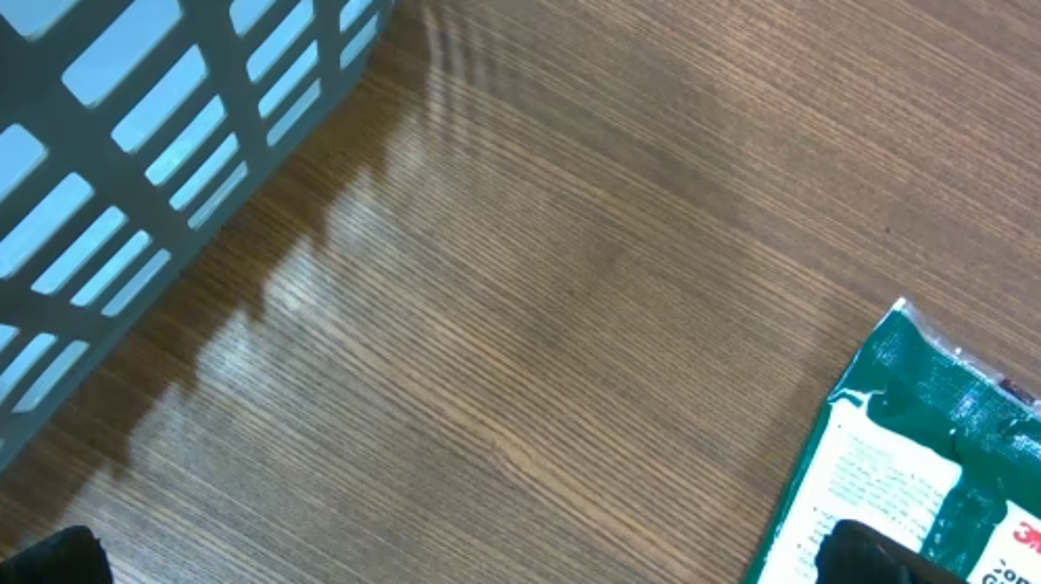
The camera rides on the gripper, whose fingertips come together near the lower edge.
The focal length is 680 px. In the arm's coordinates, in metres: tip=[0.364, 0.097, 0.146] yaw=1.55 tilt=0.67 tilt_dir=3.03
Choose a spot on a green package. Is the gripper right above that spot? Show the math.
Green package: at (943, 459)
Where the gripper would land: (432, 505)
Offset right in the image ≈ 0.195 m
Offset up in the image ≈ 0.017 m
Image right, in the arm's axes = (cos(yaw), sin(yaw)) = (cos(1.55), sin(1.55)) = (0.021, 1.000)
Image up, in the arm's axes = (-sin(yaw), cos(yaw)) = (-1.000, 0.021)
Move = offset right × image right + offset up × image up = 0.195 × (0.021, 1.000) + 0.017 × (-1.000, 0.021) = (-0.013, 0.195) m
New position = tip + move = (0.364, 0.097) + (-0.013, 0.195) = (0.351, 0.292) m
Distance to move = √((-0.013)² + 0.195²) = 0.195 m
Lined up (within 0.02 m)? 0.195 ≥ 0.02, so no
